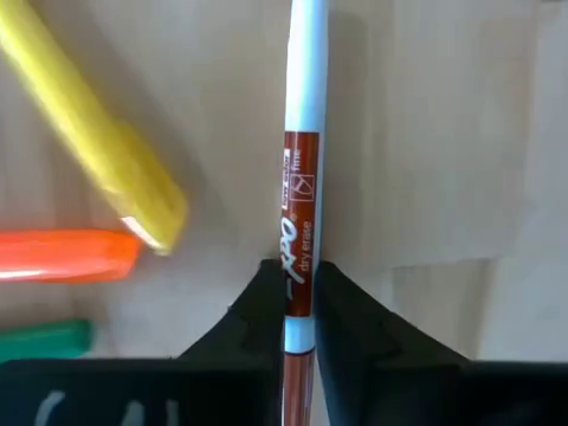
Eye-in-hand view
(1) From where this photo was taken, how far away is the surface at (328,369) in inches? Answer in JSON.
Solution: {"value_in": 3.2}
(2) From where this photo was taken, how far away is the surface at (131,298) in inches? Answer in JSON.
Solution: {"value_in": 3.8}
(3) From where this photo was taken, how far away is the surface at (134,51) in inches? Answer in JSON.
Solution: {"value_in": 3.4}
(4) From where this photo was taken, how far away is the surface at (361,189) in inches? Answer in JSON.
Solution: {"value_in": 4.0}
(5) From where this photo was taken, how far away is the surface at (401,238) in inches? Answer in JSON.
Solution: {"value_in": 4.2}
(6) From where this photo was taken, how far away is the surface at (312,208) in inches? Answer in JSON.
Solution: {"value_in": 3.7}
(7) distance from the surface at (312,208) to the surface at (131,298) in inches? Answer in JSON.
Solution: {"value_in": 2.1}
